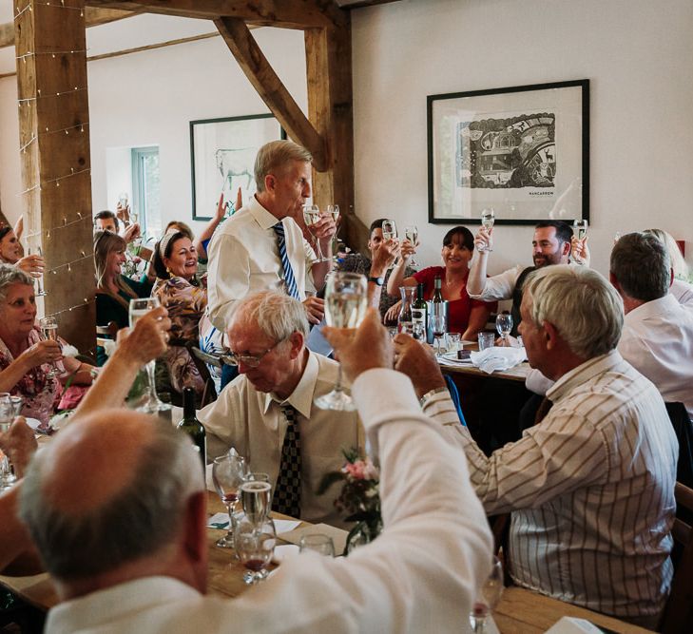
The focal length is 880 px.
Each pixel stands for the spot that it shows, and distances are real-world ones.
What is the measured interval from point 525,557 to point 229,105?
674 cm

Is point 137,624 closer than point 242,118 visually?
Yes

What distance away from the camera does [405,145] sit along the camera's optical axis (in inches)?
275

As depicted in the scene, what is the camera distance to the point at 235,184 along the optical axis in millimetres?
8305

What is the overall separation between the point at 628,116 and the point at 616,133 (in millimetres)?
134

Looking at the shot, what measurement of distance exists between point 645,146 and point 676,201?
406 millimetres

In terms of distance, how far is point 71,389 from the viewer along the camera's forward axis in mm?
3641

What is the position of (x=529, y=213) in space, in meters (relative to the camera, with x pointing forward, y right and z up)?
(6.25, 1.30, 0.74)

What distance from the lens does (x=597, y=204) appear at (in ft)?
19.3

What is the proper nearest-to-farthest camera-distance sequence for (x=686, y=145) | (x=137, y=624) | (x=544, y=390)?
(x=137, y=624), (x=544, y=390), (x=686, y=145)

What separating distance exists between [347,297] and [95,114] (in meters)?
8.94

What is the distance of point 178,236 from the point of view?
573 cm

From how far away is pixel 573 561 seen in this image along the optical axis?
207cm

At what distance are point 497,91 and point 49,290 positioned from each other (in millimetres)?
3401

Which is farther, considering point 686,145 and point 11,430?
point 686,145

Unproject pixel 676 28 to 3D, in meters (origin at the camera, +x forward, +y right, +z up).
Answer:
(5.38, 2.02, 1.76)

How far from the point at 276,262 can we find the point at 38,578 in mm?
2404

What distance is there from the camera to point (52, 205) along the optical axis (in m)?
4.79

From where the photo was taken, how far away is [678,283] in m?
4.45

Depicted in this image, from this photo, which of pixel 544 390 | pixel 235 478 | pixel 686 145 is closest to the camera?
pixel 235 478

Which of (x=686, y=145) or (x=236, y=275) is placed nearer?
(x=236, y=275)

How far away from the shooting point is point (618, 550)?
2.04 metres

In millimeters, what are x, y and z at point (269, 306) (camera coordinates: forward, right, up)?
(2627, -230, 31)
